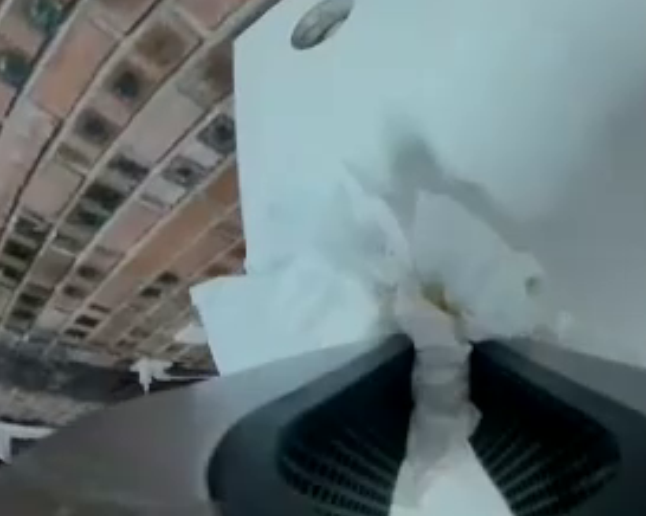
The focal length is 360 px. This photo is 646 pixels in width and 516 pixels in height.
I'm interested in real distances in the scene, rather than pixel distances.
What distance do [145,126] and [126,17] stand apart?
133 mm

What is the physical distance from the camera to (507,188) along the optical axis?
12.3cm

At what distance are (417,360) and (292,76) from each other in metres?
0.21

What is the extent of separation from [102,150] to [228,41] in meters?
0.21

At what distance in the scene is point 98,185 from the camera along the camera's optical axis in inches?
18.31

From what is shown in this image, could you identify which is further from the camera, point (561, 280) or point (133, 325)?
point (133, 325)

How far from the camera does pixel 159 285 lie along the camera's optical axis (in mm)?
694

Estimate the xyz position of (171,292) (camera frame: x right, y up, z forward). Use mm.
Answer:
(-291, -72, 725)

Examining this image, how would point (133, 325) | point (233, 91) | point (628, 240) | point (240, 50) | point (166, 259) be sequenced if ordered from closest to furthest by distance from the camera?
point (628, 240) < point (240, 50) < point (233, 91) < point (166, 259) < point (133, 325)

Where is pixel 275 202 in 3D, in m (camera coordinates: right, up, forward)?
(-0.027, 0.031, 0.208)

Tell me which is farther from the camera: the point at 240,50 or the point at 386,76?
the point at 240,50

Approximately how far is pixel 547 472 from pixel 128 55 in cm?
43.5

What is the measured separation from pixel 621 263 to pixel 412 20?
176 mm

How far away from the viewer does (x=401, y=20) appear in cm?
18.3

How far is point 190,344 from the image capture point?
95.8 centimetres

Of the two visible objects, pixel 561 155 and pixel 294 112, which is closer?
pixel 561 155

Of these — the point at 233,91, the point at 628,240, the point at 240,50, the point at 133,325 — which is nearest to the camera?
the point at 628,240

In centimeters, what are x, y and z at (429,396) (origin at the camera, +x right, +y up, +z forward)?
(3.0, -4.3, 10.8)

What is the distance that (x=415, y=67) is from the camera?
0.17m

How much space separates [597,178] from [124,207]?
1.829 feet

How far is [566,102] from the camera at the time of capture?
0.363ft

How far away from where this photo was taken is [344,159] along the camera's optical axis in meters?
0.18

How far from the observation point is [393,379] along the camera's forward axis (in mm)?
100
